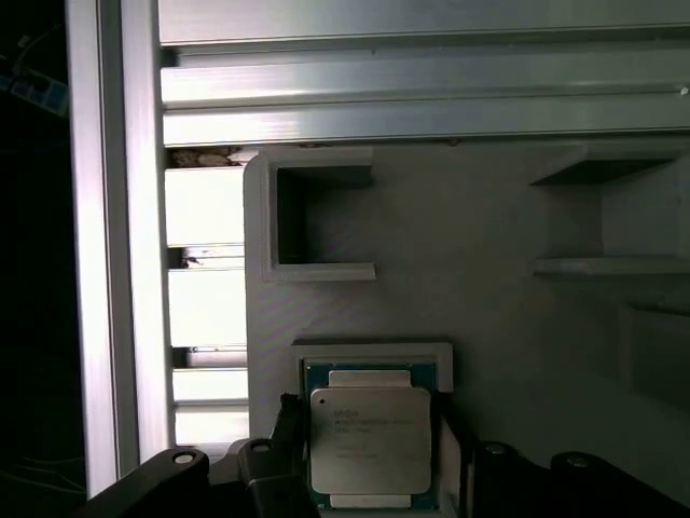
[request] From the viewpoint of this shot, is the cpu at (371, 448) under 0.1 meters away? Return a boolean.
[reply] False
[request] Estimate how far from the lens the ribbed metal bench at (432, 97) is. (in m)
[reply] 0.167 meters
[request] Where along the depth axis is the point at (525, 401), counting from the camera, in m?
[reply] 0.161 meters
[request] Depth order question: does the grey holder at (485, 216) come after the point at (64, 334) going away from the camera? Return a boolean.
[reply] False
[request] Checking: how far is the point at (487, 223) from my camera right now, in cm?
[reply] 16.0 centimeters
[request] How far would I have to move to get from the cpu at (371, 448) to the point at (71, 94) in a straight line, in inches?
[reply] 7.0 inches
